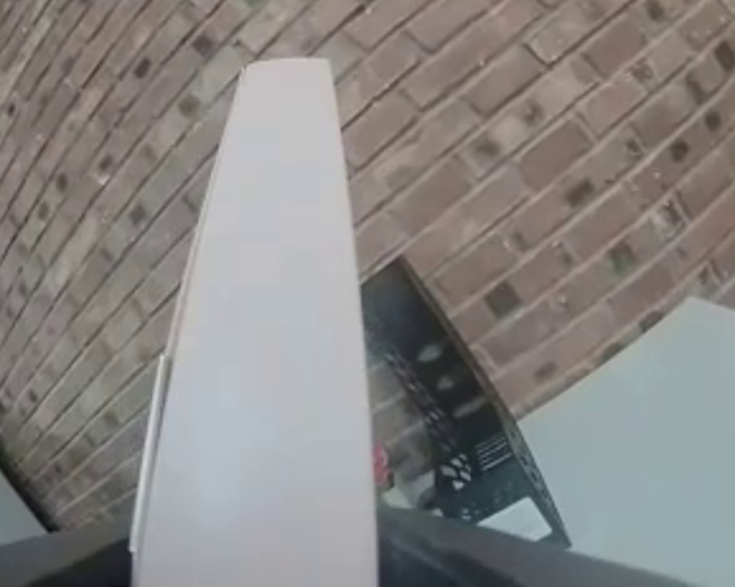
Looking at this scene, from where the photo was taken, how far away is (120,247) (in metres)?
0.579

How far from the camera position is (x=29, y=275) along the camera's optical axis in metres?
0.604

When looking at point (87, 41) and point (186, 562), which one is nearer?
point (186, 562)

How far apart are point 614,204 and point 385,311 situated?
357mm

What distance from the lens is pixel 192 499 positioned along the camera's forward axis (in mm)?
64

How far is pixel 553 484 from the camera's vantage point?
0.418 m

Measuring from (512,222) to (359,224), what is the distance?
0.210m

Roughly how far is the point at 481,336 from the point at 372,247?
20.3 centimetres

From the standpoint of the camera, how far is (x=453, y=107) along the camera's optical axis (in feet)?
1.676

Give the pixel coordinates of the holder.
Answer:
[446, 400]

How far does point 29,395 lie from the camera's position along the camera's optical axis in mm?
658

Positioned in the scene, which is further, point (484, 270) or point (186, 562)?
point (484, 270)

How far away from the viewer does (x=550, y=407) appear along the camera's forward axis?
54.5 cm

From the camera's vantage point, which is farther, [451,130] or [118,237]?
[118,237]

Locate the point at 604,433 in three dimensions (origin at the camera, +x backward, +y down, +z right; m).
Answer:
(-0.432, 0.162, 0.292)

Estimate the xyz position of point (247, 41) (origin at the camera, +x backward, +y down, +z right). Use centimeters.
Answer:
(-50.9, -38.6, -16.4)

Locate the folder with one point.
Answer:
(258, 440)

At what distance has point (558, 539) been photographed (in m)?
0.321

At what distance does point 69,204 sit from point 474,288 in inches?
28.10
